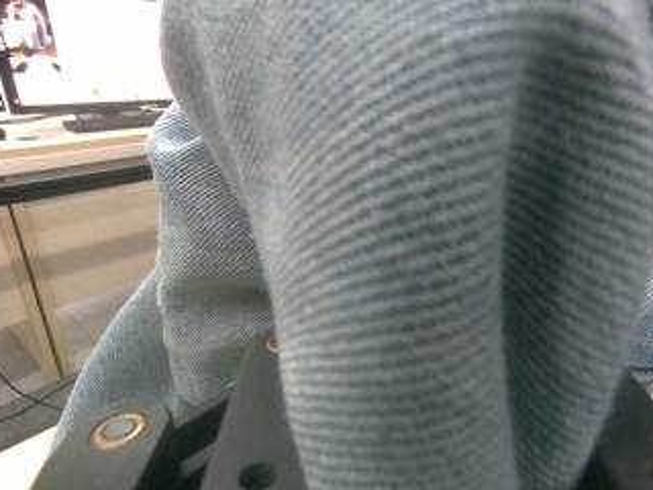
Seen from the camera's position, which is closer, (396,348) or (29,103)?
(396,348)

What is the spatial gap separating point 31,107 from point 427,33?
164.6cm

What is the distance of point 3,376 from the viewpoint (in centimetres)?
140.5

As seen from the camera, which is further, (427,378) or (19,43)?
(19,43)

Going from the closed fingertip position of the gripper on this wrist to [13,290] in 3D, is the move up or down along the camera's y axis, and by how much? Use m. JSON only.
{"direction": "down", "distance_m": 0.122}

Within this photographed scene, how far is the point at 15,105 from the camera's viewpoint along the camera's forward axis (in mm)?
1358

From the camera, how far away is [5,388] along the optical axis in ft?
4.604

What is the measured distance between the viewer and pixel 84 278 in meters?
1.451

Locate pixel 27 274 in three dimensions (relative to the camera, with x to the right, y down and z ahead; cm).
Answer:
(-85.4, 8.5, 133.0)

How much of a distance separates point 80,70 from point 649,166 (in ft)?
5.525

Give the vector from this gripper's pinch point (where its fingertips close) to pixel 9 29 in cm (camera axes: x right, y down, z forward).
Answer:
(-89.1, -60.2, 117.3)

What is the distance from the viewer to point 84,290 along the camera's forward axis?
4.796ft

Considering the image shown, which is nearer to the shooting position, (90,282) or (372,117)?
(372,117)

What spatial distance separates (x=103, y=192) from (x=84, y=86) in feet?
1.156

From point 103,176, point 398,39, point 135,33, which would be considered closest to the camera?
point 398,39

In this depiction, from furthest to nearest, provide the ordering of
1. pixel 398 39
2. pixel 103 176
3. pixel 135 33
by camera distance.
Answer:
pixel 135 33 > pixel 103 176 > pixel 398 39

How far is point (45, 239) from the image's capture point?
1.345 metres

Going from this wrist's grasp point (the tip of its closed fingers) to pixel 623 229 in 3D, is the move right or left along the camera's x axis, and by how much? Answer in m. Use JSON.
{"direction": "right", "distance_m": 0.018}

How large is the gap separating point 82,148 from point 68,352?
697mm

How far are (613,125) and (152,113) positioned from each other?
5.734ft

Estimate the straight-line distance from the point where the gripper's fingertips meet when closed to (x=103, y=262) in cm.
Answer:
155.0

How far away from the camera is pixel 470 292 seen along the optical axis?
0.167 ft

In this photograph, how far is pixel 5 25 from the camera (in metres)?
1.278

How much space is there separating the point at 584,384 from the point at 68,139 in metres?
1.490

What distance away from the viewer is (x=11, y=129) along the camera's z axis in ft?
4.535

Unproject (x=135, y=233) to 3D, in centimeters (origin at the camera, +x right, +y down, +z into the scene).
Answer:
(-63.4, -3.7, 152.8)

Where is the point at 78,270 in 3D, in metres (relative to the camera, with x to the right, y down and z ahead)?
(-0.767, 0.080, 1.431)
